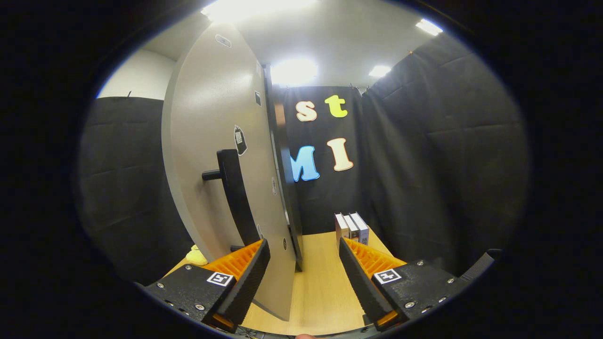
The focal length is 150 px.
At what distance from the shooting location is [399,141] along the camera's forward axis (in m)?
0.868

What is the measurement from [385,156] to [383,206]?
0.434 meters

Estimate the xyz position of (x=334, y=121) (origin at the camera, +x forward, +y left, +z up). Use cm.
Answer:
(119.3, -23.4, 51.3)

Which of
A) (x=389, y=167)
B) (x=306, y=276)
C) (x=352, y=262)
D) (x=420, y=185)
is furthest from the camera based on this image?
(x=389, y=167)

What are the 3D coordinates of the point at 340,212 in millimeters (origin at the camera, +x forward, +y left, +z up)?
(1171, -277, -331)

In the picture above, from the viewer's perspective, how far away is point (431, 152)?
0.618m

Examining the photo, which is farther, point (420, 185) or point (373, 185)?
point (373, 185)

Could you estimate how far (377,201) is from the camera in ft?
3.597

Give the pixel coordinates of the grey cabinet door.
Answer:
(212, 141)

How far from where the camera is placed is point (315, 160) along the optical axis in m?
1.170

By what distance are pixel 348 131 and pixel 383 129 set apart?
30.5 cm

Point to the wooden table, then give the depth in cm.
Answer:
[321, 283], 45.0 cm

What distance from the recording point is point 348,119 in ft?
3.974

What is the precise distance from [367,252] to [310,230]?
1.133 metres

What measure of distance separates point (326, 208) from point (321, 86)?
1223 mm

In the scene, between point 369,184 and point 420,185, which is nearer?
point 420,185

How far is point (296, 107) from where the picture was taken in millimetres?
1153

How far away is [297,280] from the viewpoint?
0.479m

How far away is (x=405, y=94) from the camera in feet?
2.195
